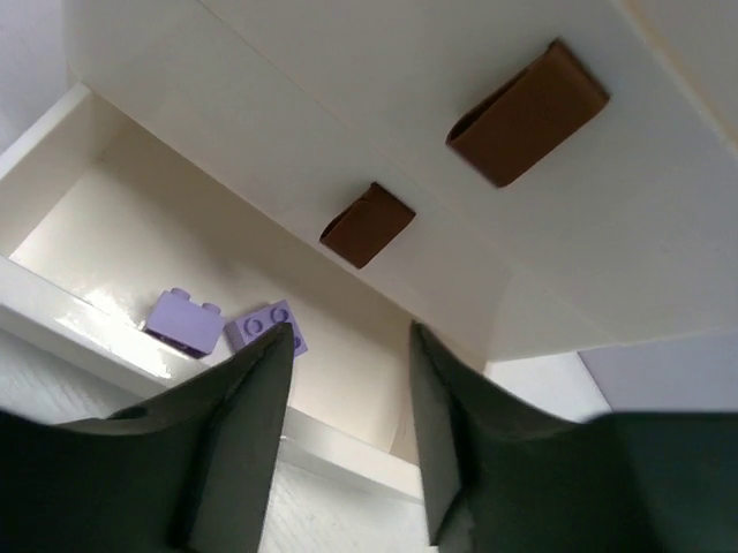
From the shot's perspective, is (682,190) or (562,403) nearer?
(682,190)

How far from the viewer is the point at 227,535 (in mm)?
83

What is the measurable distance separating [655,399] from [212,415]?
45.4cm

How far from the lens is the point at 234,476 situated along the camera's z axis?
86mm

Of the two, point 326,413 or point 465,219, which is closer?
point 465,219

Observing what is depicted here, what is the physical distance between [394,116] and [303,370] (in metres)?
0.18

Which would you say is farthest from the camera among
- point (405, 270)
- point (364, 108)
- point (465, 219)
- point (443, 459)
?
point (405, 270)

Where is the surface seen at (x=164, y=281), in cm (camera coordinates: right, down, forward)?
(-11.0, -0.1, 24.2)

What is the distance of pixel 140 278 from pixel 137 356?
0.291 feet

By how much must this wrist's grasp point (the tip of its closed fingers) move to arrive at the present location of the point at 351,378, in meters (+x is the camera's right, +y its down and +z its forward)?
(-0.005, 0.045, 0.142)

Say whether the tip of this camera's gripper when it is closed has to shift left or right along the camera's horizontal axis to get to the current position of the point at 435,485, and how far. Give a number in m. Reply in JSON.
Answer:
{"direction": "right", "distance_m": 0.020}

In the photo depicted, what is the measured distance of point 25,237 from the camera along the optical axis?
0.700ft

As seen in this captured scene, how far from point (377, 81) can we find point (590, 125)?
5.8 centimetres

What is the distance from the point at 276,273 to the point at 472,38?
196 millimetres

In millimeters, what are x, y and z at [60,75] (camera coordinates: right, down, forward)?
(-168, -113, 243)

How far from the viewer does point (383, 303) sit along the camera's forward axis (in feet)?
1.03

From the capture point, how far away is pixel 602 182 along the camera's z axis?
12.5 cm

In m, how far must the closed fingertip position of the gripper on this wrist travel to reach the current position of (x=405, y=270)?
0.06

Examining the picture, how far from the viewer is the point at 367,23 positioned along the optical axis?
0.372 feet

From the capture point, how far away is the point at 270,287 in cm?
27.2

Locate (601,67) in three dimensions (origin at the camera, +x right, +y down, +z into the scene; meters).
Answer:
(0.052, -0.049, 0.101)

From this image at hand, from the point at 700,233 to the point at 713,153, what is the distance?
1.09 inches

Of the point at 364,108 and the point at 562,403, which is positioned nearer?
the point at 364,108

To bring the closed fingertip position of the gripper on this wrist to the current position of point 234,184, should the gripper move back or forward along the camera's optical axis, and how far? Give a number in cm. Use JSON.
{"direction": "forward", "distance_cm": 4.3}

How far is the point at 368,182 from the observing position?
0.16 meters

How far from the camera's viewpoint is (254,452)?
0.10m

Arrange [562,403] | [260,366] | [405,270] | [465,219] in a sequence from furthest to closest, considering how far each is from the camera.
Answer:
1. [562,403]
2. [405,270]
3. [465,219]
4. [260,366]
